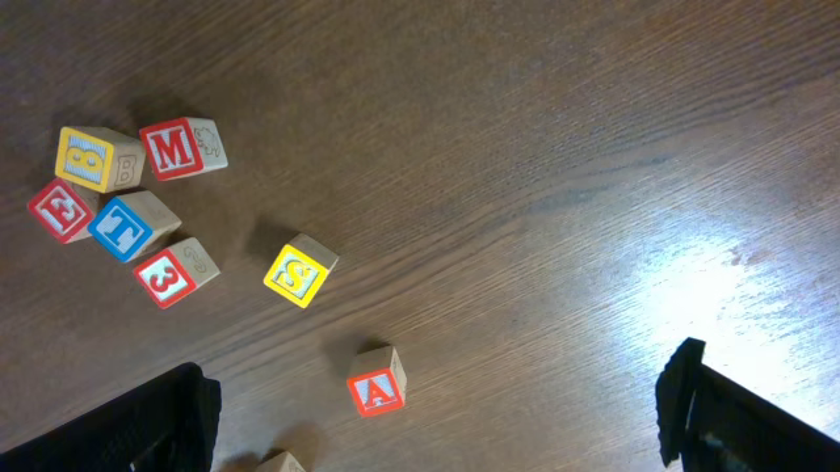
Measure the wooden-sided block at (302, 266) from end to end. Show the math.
Real size ≈ 3.9 cm
Edges: (283, 295), (318, 242)
Apparent size = √((318 - 283)² + (295 - 242)²) = 64 px
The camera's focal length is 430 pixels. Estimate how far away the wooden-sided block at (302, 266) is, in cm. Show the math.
Distance = focal length × real size / apparent size = 430 × 3.9 / 64 = 26.2 cm
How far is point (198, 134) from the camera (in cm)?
24.5
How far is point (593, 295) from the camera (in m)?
0.286
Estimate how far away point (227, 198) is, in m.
0.278
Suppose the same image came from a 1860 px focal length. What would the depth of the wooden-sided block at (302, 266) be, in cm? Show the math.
Distance = focal length × real size / apparent size = 1860 × 3.9 / 64 = 113.3 cm
